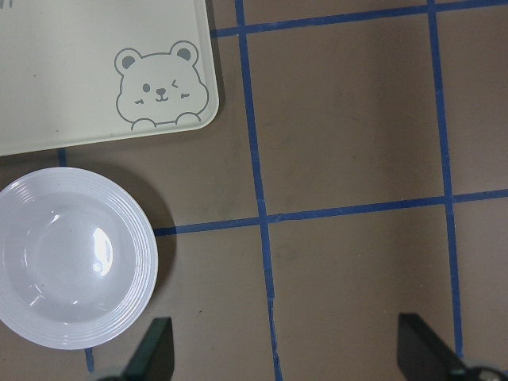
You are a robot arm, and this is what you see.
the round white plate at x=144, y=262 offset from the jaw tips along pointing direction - 29 centimeters.
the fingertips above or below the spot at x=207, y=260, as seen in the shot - Below.
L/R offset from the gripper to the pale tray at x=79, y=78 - 23 centimeters to the left.
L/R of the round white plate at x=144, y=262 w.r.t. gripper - Left.
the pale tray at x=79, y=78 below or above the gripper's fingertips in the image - Above.
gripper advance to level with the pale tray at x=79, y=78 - 32 centimeters.
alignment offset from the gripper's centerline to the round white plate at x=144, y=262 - 15 centimeters to the left, 6 centimeters down.
